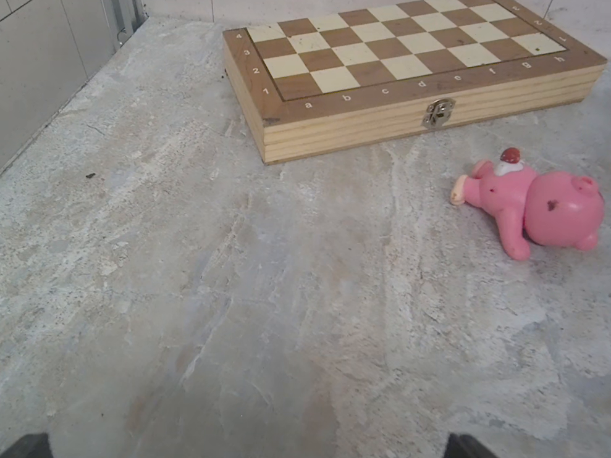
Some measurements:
Input: How far is the smooth pink plastic pig at (533, 202) from where the picture was taken? (Use "n/a" if it's out of view.)
Output: Looks like 22 cm.
Input: Find the distance between the spot at pixel (362, 259) and the camera.
Output: 22 cm from the camera.
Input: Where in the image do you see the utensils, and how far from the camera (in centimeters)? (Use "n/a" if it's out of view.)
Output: n/a
Input: Does the camera see the spot at pixel (146, 176) at a greater distance than the spot at pixel (256, 47)?
Output: Nope
Input: What's the distance to the wooden chessboard box at (411, 81) from the camera position? (Use "n/a" if it's out of view.)
Output: Close to 28 cm.
